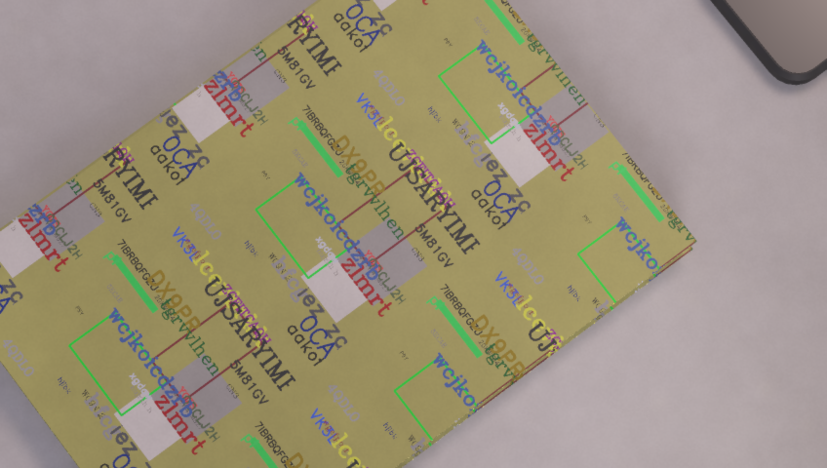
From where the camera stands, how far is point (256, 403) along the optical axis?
0.972 metres

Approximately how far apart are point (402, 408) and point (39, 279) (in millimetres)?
116

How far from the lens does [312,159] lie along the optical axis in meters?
0.989

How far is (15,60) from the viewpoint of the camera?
1.006 metres

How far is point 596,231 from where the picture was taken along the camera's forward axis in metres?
0.986

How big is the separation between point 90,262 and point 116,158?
0.109ft

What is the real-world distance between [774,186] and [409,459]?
5.59 inches

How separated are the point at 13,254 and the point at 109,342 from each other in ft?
0.131

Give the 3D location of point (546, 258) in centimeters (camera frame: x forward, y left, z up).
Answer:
(98.3, -4.0, -0.8)

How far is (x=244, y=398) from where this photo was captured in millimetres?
973

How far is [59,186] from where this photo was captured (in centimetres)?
98.6

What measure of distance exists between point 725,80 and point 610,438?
0.119 meters

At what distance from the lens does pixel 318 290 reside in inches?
38.58

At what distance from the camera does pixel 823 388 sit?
38.95 inches

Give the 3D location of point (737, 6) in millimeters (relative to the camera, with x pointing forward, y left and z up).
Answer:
(1006, -101, 71)

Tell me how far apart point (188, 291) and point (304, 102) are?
0.224ft

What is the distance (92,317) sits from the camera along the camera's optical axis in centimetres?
97.7

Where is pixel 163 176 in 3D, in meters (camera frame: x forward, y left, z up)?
(0.986, 0.076, 0.017)
